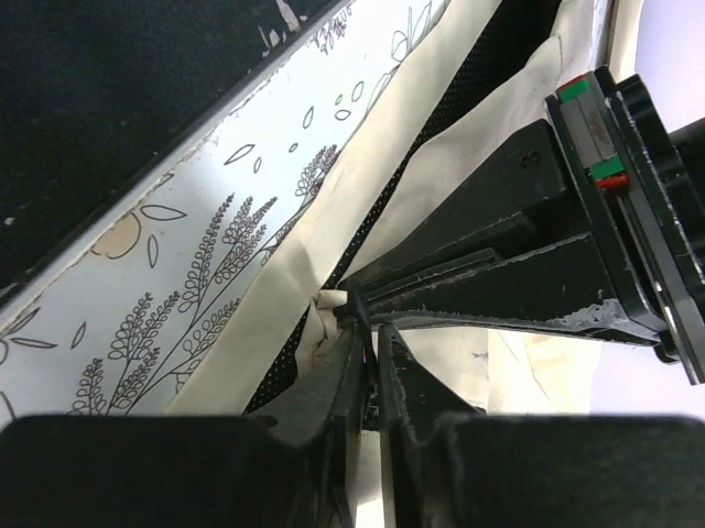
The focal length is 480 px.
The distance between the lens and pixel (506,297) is 4.7 in.
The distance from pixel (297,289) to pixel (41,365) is 2.7 in.
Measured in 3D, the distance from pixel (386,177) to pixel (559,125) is 2.3 in.
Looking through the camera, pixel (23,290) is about 3.3 in away.
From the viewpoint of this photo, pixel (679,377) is 28.3 in away.
